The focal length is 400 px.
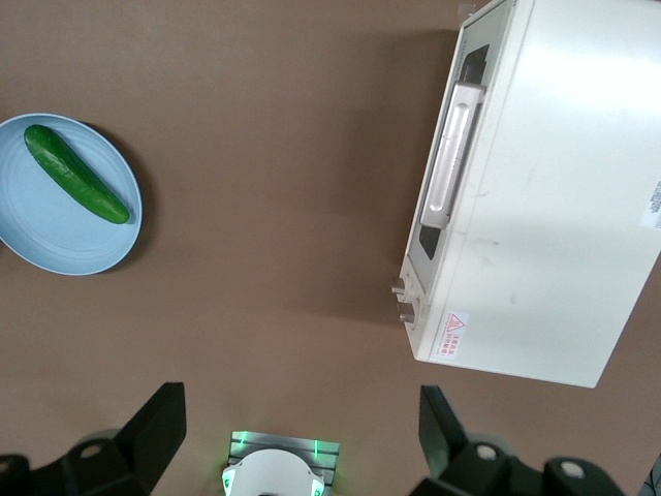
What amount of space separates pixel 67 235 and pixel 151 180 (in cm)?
15.5

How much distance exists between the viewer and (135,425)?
108 millimetres

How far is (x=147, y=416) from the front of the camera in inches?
4.42

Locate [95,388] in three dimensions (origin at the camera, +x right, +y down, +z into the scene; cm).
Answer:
(-41.3, 24.0, 67.9)

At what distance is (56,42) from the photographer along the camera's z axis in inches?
19.80

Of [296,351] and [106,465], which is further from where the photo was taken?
[296,351]

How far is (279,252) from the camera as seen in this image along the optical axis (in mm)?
598

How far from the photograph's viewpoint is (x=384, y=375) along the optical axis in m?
0.671

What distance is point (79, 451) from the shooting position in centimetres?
9.3

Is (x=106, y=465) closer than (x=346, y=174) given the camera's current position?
Yes

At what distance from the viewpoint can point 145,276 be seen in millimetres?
611

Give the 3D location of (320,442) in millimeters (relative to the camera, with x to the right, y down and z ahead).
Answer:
(-26, 353, 719)

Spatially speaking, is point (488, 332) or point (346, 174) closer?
point (488, 332)

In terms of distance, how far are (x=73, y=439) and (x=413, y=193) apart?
741 mm

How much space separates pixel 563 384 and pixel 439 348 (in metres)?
0.410

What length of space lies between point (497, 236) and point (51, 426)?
0.811 meters

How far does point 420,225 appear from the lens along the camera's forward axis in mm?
519

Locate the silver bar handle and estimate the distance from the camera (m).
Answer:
(453,154), 0.361 m
